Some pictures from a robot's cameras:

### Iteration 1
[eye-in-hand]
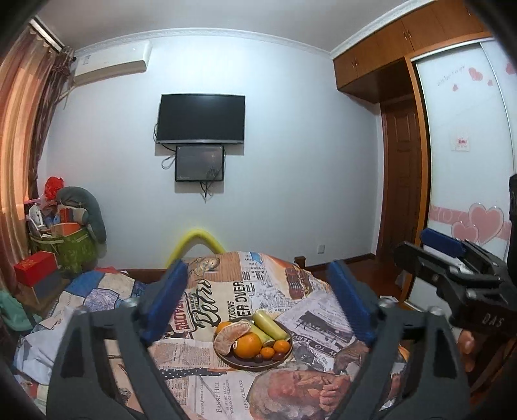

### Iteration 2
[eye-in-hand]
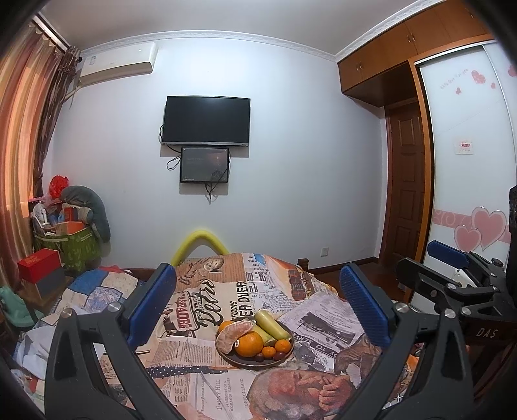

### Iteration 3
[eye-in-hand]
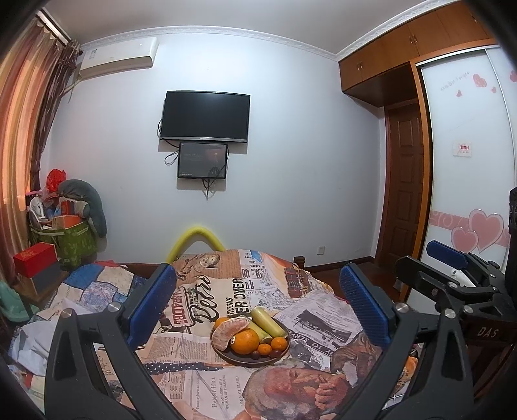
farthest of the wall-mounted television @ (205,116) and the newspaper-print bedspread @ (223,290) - The wall-mounted television.
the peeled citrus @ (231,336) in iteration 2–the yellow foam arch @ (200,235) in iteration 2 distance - 1.3 metres.
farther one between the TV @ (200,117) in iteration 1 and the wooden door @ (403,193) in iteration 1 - The wooden door.
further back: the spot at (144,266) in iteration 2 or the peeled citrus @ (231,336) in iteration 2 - The spot at (144,266) in iteration 2.
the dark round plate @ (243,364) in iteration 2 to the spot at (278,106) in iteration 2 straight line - 1.9 metres.
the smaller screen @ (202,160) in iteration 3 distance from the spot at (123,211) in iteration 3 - 0.8 metres.
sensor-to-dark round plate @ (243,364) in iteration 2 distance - 0.3 metres.
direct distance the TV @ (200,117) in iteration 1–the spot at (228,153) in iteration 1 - 0.4 metres.
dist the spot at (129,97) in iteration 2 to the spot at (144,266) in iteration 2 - 1.6 metres.
